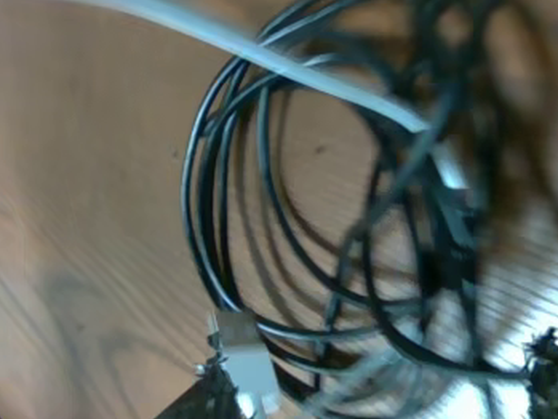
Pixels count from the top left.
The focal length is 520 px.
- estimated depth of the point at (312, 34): 20.9 cm
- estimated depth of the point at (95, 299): 36.4 cm
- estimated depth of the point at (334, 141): 20.6 cm
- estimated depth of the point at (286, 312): 23.3 cm
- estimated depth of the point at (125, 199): 32.7 cm
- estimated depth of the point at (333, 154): 20.7 cm
